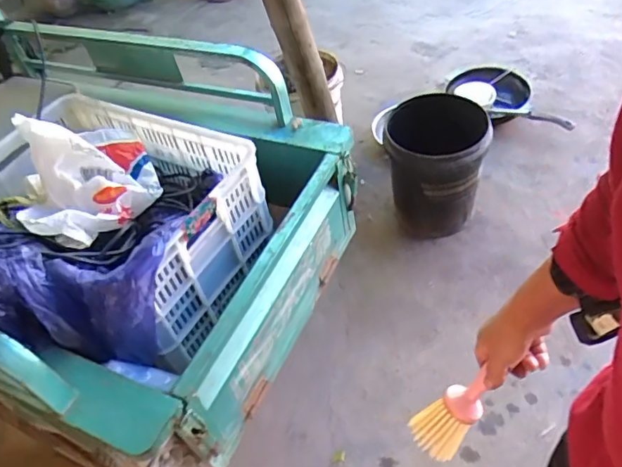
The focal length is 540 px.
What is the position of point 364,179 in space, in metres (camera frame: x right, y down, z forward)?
(0.208, -0.208, 2.086)

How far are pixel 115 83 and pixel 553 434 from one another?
1.493 m

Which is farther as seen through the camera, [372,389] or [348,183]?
[372,389]

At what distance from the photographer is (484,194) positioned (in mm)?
1897

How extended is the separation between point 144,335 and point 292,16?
939 millimetres

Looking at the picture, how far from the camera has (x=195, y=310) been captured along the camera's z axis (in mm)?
1099

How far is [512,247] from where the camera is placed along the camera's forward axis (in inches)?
66.30

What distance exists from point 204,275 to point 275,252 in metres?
0.179

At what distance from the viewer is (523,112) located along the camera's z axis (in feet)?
6.943

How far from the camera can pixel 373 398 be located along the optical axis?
4.742 feet

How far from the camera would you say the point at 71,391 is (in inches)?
33.18

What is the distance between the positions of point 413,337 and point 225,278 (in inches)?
26.41

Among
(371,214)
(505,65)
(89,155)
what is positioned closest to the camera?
(89,155)

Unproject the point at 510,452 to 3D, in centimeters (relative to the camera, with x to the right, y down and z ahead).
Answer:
(48.9, 53.7, 132.2)

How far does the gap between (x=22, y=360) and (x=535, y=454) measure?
1162 millimetres

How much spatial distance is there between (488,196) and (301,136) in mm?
940

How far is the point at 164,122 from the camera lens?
1.212 metres

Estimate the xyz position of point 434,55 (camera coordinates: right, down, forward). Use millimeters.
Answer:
(594, -858, 2593)

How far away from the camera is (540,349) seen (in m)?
0.681

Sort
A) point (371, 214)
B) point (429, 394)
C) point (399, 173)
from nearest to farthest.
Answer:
point (429, 394)
point (399, 173)
point (371, 214)

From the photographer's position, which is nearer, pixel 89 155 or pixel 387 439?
pixel 89 155

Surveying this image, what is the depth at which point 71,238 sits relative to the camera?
105.5 cm

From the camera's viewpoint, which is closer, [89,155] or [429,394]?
[89,155]
